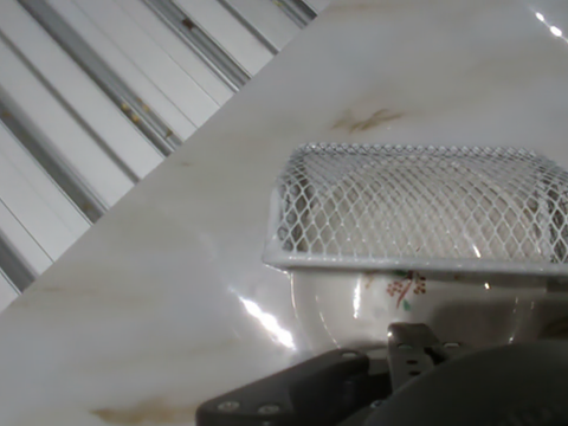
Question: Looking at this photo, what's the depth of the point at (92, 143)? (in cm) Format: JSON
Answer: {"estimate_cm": 26.3}

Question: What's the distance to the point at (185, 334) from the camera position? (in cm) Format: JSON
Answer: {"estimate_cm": 24.0}

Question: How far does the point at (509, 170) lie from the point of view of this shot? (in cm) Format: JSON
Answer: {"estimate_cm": 22.0}

